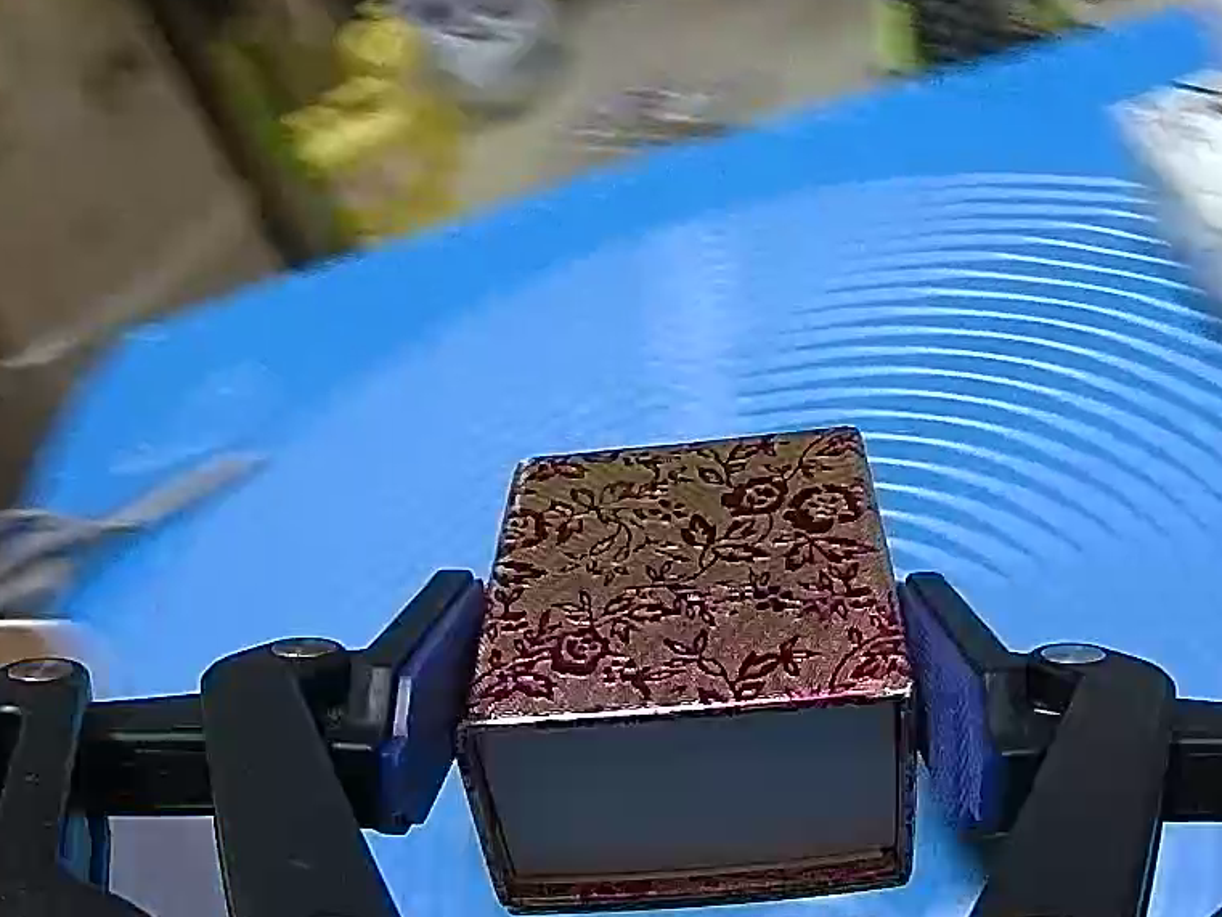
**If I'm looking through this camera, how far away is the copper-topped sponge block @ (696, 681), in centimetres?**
11.3 cm

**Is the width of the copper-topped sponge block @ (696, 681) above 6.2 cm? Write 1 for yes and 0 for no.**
0

